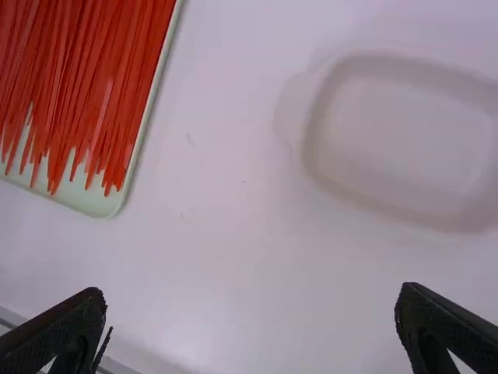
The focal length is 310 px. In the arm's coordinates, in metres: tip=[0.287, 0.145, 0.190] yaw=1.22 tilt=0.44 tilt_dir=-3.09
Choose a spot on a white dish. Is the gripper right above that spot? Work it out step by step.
White dish: pixel (387, 128)
Going straight down, the gripper lands at: (292, 213)
Gap right in the image ≈ 0.091 m
Gap up in the image ≈ 0.081 m
Image right, in the arm's axes = (cos(yaw), sin(yaw)) = (cos(1.22), sin(1.22)) = (0.344, 0.939)
Image up, in the arm's axes = (-sin(yaw), cos(yaw)) = (-0.939, 0.344)
Move = gap right × image right + gap up × image up = 0.091 × (0.344, 0.939) + 0.081 × (-0.939, 0.344) = (-0.045, 0.113) m
Target = tip + move = (0.287, 0.145) + (-0.045, 0.113) = (0.242, 0.258) m
Distance to move = √((-0.045)² + 0.113²) = 0.122 m
Lined up (within 0.02 m)? 0.122 ≥ 0.02, so no
